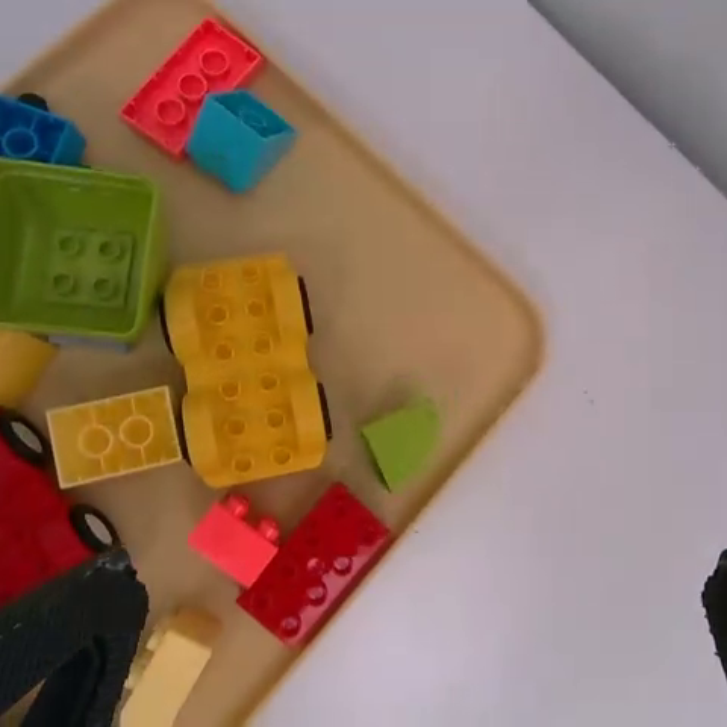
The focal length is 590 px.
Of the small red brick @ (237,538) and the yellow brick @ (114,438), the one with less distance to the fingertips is the small red brick.
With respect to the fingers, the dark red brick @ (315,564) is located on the left.
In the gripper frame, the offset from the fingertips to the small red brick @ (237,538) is 7.4 centimeters left, 9.3 centimeters down and 11.3 centimeters forward.
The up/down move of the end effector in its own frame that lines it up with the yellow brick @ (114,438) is 6.0 centimeters down.
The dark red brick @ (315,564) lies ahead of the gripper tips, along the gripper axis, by 12.0 centimeters.
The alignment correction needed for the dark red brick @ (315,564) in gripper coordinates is 4.5 centimeters left and 11.4 centimeters down.
